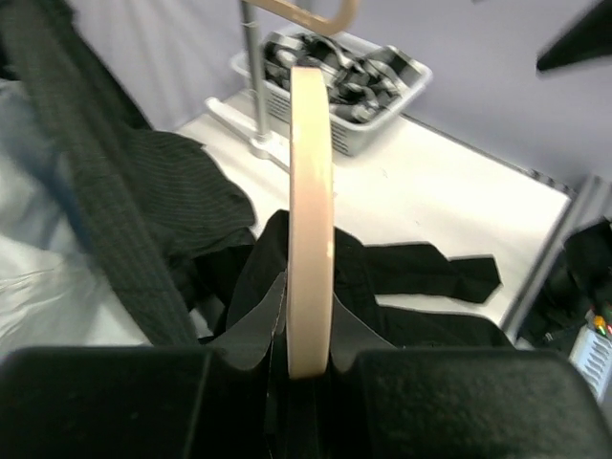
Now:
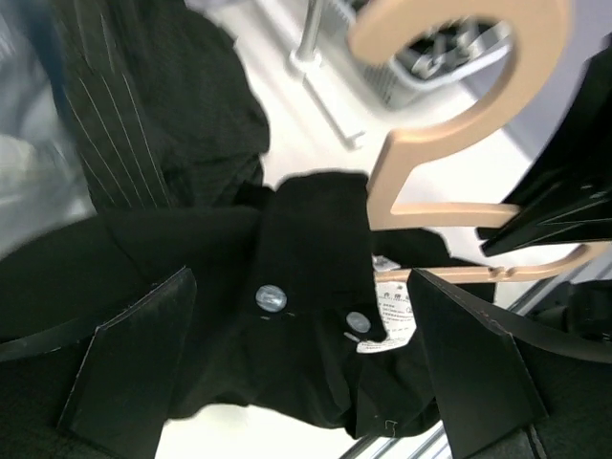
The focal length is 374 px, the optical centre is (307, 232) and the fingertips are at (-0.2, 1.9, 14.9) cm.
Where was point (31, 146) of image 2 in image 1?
[61, 255]
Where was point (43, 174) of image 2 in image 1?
[75, 276]
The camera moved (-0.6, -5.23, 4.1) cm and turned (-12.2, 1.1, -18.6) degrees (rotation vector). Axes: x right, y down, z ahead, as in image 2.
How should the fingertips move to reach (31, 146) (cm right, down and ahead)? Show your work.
Match in image 1: (61, 255)
Lens distortion: small
Without the rotation = (61, 255) rotated by (12.2, -1.1, 18.6) degrees = (61, 91)
Parallax in y = 91 - 146 = -55 px
Pixels from centre = 91 - 232 = -141 px
Depth = (focal length * move down - pixels from centre * move ahead) / parallax = (374 * (-5.23) - (-141) * 4.1) / (-55) = (-1956.02 - (-578.1)) / (-55) = -1377.92 / (-55) = 25.1 cm
Right of the camera ~ -18.8 cm
Down from the camera ~ -5.9 cm
Offset = (right, down, depth) - fingertips = (-18.8, -5.9, 25.1) - (-0.2, 1.9, 14.9) = (-18.6, -7.8, 10.2) cm
Between the fingers? no
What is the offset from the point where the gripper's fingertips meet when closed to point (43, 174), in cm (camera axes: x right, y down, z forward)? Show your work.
Match in image 1: (75, 276)
Lens distortion: small
Without the rotation = (75, 276) rotated by (12.2, -1.1, 18.6) degrees = (71, 117)
Parallax in y = 117 - 174 = -57 px
Pixels from centre = 117 - 232 = -115 px
Depth = (focal length * move down - pixels from centre * move ahead) / parallax = (374 * (-5.23) - (-115) * 4.1) / (-57) = (-1956.02 - (-471.5)) / (-57) = -1484.52 / (-57) = 26.0 cm
Right of the camera ~ -18.6 cm
Down from the camera ~ -4.1 cm
Offset = (right, down, depth) - fingertips = (-18.6, -4.1, 26.0) - (-0.2, 1.9, 14.9) = (-18.4, -6.0, 11.1) cm
Between the fingers? no
